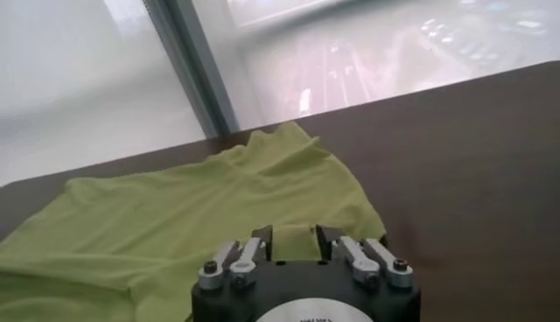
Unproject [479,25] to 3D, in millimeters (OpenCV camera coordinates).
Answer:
(415, -295, 599)

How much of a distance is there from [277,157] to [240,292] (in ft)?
1.048

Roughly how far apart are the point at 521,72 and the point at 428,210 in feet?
1.308

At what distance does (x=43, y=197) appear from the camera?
59.0 cm

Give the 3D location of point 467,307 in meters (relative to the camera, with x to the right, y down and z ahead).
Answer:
(0.132, 0.101, 0.203)

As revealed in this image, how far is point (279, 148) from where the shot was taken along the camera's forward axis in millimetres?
485

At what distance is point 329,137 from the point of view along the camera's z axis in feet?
1.566

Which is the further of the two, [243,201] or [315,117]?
[315,117]

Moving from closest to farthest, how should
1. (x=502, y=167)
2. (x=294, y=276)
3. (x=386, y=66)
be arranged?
(x=294, y=276) < (x=502, y=167) < (x=386, y=66)

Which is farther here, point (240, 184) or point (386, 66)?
point (386, 66)

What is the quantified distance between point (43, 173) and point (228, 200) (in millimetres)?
853

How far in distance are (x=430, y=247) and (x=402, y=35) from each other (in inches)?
21.32

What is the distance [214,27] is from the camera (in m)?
0.682

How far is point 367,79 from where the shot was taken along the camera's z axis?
69.5 cm

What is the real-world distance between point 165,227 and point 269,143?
0.724 ft

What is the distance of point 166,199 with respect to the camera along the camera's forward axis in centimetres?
44.6

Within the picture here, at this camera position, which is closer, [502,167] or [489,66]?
[502,167]

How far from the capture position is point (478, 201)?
0.925 feet

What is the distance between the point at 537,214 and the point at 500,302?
10.4 cm

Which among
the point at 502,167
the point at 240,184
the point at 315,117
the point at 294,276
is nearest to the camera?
the point at 294,276

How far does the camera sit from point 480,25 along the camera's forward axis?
599mm

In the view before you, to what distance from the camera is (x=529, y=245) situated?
23.1 cm

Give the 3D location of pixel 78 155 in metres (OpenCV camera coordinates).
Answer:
(-0.621, -0.034, 0.870)
